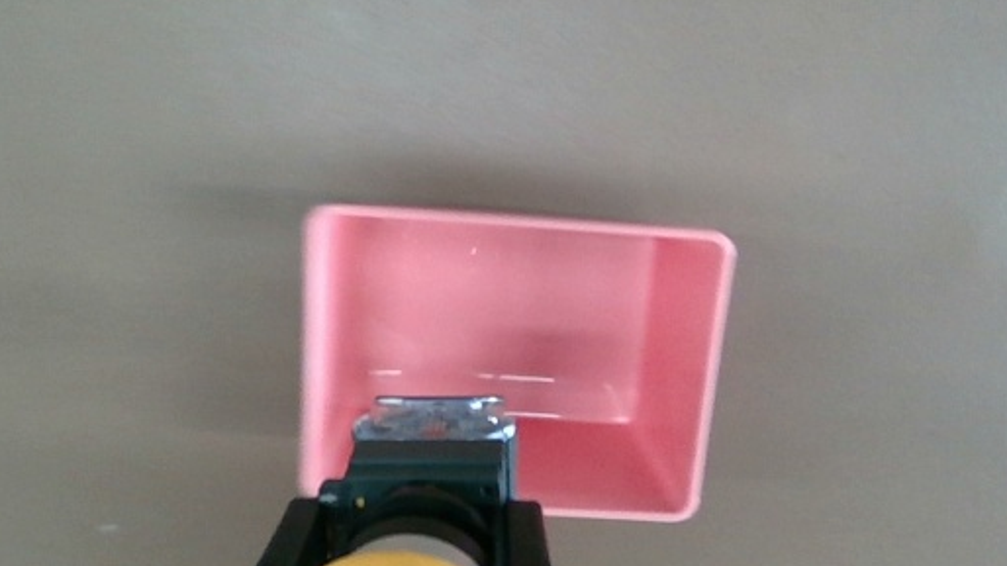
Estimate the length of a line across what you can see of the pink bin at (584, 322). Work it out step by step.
Actual span: about 14.6 cm
Opposite edges: (304, 346), (716, 379)
Span in the image = sqrt((716 - 304)^2 + (379 - 346)^2) = 413 px
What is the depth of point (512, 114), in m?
0.32
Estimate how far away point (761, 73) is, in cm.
31.5
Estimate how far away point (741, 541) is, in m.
0.36
